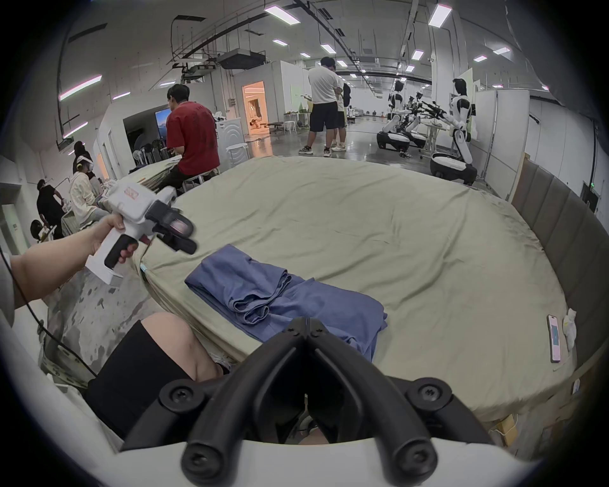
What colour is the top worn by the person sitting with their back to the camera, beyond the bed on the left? Red
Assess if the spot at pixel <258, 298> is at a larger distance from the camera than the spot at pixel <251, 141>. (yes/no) no
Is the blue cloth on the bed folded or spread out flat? Folded
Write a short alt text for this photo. Gripper view of cloth on a bed
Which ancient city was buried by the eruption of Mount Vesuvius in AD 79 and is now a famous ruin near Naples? The city was Pompeii.
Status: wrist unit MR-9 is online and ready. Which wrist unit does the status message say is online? The wrist unit that is online is MR-9.
